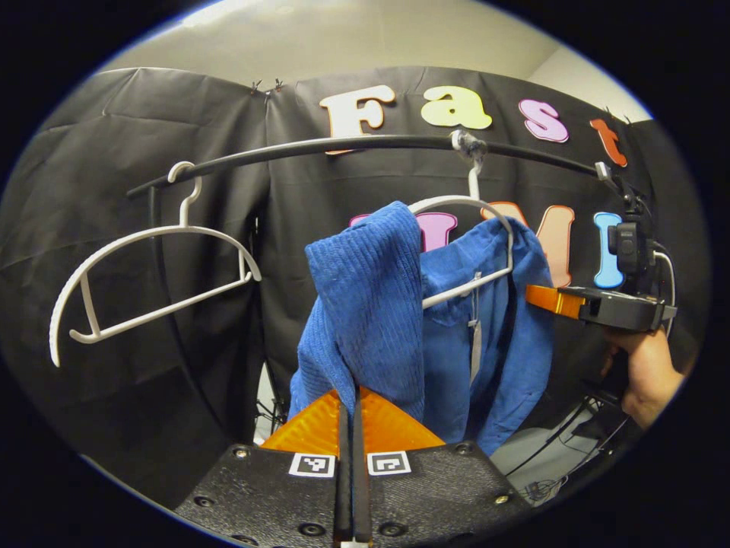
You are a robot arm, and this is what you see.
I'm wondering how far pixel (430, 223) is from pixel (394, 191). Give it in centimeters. 14.3 cm
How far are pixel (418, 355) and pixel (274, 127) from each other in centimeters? 93.2 cm
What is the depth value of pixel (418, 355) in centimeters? 13.4 cm
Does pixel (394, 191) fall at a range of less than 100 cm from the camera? Yes
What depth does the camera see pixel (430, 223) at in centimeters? 61.5 cm
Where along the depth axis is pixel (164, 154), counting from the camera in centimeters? 39.0 cm
